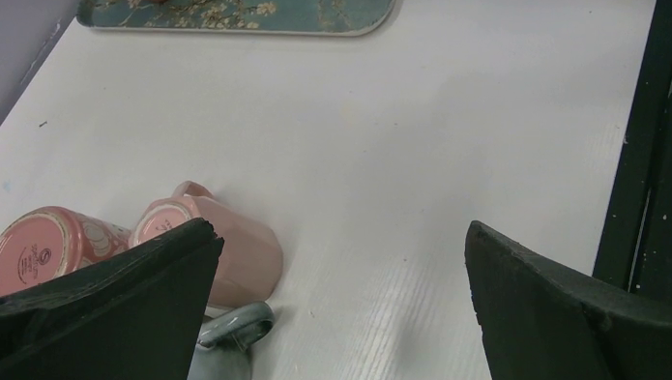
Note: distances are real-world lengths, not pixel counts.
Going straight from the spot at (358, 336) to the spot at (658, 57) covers 35 centimetres.
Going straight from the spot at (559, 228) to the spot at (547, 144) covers 7 centimetres.
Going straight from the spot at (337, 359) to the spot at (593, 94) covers 31 centimetres.
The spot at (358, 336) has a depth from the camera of 34 centimetres.
